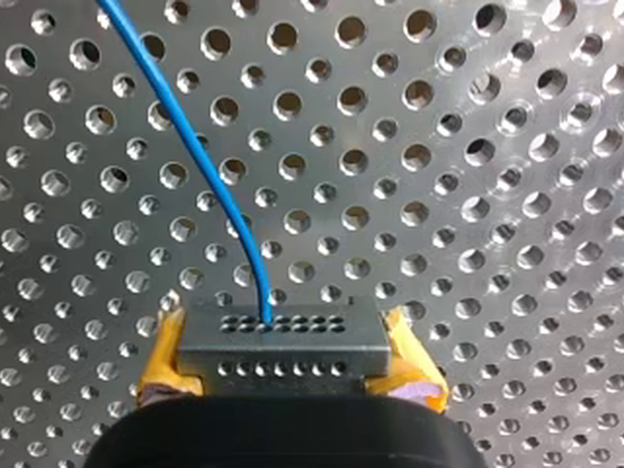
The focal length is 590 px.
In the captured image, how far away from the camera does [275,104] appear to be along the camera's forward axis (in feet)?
0.61

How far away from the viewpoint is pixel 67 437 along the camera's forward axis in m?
0.24

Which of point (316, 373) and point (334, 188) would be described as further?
point (334, 188)

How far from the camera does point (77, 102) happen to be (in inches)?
7.19

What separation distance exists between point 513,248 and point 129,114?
13.8cm

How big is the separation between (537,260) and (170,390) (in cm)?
15.2

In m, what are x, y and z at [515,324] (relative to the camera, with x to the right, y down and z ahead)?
(0.076, 0.034, 0.226)

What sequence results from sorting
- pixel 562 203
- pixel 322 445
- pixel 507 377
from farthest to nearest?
pixel 507 377 > pixel 562 203 > pixel 322 445

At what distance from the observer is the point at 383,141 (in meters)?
0.19

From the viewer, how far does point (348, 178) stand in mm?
197

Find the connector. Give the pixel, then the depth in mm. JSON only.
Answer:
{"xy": [287, 338], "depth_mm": 116}

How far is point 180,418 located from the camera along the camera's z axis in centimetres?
7.8

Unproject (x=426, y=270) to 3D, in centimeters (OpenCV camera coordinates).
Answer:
(4.1, 1.3, 21.4)

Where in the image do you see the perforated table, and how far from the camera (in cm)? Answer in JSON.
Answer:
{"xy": [490, 195], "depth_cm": 20.2}

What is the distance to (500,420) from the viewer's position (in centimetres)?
24.7

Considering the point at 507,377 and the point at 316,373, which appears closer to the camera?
the point at 316,373

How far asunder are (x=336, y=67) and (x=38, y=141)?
99mm

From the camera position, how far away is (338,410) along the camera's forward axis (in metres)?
0.08

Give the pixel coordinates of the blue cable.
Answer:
(192,147)

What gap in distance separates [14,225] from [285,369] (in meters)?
0.13
